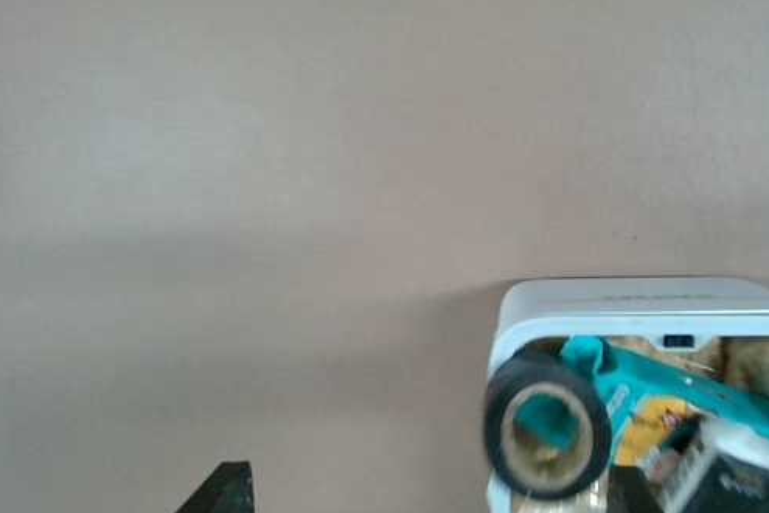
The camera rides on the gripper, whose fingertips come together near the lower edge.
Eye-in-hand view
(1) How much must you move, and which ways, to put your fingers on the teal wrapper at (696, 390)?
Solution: Should be 101 mm right, 10 mm up and 76 mm forward.
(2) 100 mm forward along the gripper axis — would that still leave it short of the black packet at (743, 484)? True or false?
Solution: False
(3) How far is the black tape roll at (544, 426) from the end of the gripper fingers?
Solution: My estimate: 79 mm.
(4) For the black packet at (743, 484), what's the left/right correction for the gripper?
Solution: Estimate: 112 mm right.
